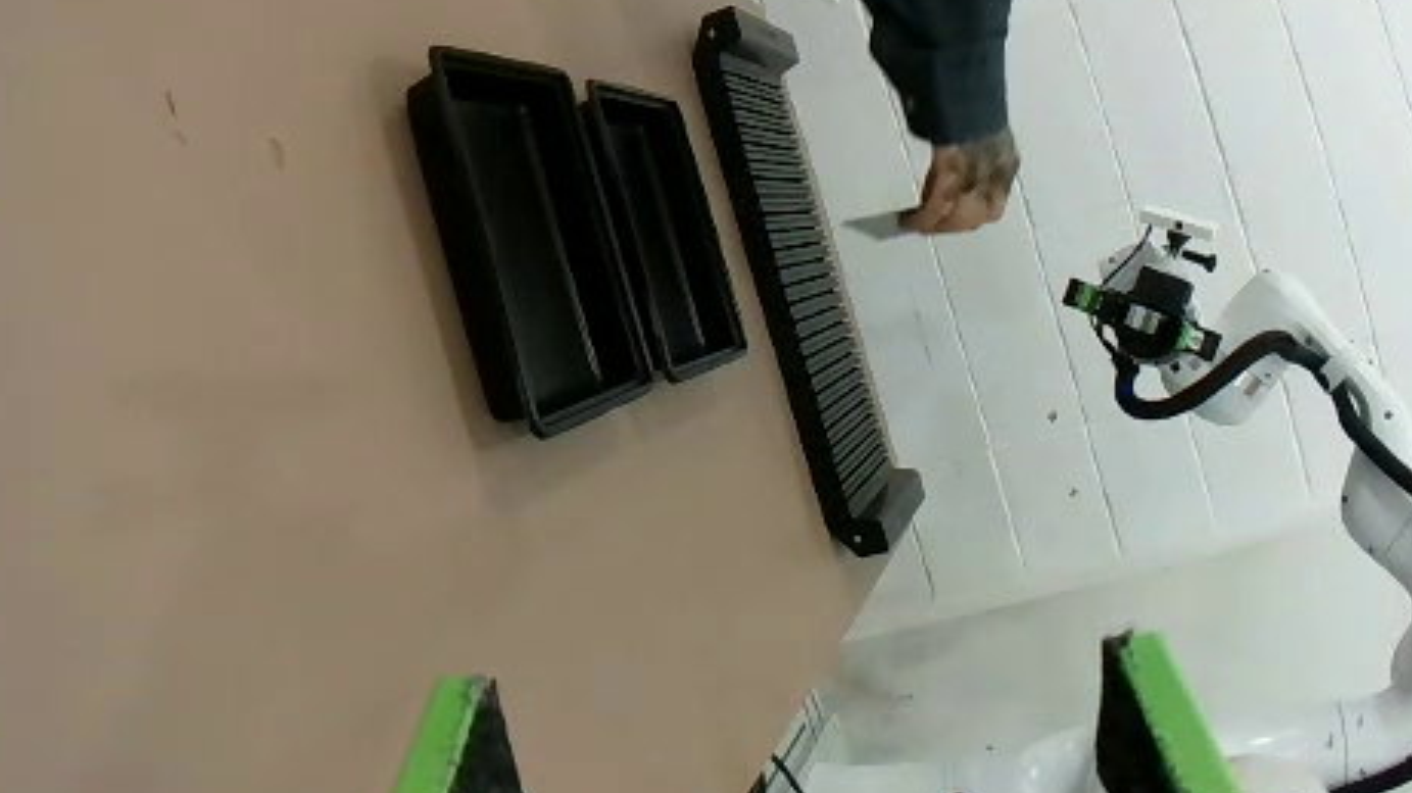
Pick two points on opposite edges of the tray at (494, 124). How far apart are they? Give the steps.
True size ≈ 18.8 cm
Edge pixels: (474, 53), (580, 424)
Size in the image = √((580 − 474)² + (424 − 53)²) = 386 px
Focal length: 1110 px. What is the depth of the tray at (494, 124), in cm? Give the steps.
Depth = focal length × true size ÷ size in the image = 1110 × 18.8 ÷ 386 = 54.1 cm
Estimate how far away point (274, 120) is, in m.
0.398
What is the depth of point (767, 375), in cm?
87.2
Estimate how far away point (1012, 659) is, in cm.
208.5
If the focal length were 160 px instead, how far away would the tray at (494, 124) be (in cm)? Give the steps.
Depth = focal length × true size ÷ size in the image = 160 × 18.8 ÷ 386 = 7.8 cm
